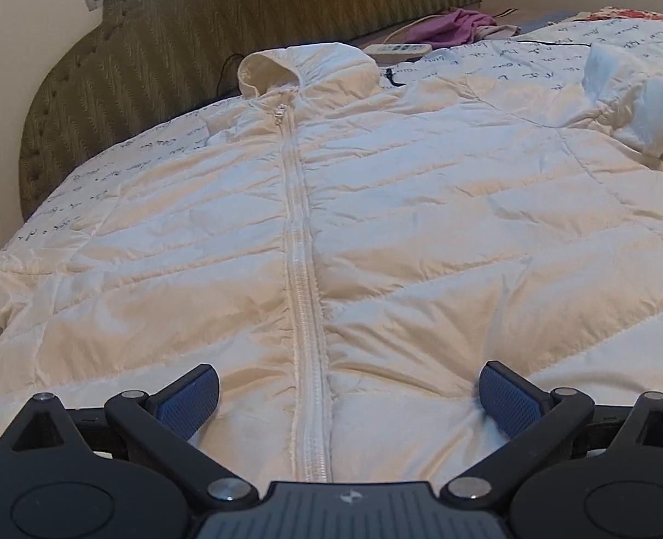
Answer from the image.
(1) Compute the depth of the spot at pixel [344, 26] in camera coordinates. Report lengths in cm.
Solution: 120.4 cm
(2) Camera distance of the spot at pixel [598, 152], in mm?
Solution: 219 mm
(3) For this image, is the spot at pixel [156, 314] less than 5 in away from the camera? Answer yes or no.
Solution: no
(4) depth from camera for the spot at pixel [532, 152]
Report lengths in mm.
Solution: 243 mm
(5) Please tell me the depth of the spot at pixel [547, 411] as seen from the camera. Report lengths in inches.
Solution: 3.6 in
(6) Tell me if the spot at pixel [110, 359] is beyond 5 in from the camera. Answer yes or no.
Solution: yes
